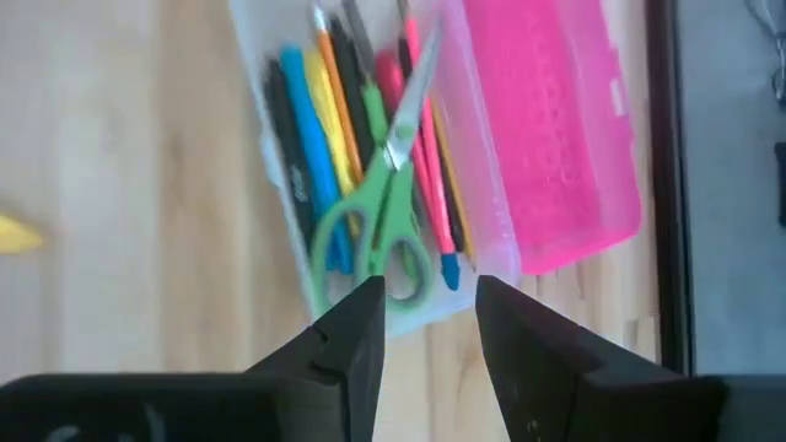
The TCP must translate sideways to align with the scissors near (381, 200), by 18 millimeters left.
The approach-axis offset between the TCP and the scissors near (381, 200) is 125 millimeters.
